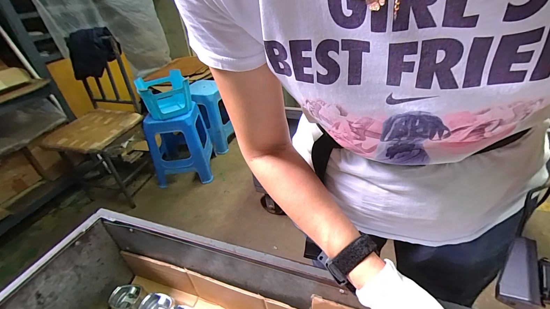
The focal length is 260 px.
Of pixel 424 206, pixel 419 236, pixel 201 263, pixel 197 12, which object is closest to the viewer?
pixel 197 12

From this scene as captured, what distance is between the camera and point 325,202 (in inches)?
13.22

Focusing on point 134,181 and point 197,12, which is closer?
point 197,12

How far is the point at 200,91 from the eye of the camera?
74.40 inches

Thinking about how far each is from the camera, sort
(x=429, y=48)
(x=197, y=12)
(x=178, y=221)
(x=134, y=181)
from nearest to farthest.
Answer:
(x=429, y=48) → (x=197, y=12) → (x=178, y=221) → (x=134, y=181)

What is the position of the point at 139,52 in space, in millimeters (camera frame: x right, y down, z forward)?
(-1082, -817, 2106)

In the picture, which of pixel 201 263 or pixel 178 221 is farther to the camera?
pixel 178 221

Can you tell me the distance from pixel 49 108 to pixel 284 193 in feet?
6.794

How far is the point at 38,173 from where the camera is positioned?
148.1 cm

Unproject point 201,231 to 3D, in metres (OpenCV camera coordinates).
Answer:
(-0.381, 0.403, 1.371)

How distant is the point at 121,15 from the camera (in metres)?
2.011

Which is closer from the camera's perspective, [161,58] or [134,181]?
[134,181]

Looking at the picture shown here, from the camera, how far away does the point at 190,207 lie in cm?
152.3

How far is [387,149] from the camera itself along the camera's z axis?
0.874 feet

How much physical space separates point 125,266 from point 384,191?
0.700m

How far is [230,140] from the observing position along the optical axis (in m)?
2.021

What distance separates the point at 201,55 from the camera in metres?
0.284

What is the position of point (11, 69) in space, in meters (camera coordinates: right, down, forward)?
(-1.602, -0.515, 1.602)

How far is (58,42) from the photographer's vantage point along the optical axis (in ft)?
5.638

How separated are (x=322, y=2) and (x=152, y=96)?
142.9cm

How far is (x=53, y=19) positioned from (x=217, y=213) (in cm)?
172.6

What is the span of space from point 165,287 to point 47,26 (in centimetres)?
198.9

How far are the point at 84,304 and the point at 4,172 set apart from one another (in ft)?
3.781
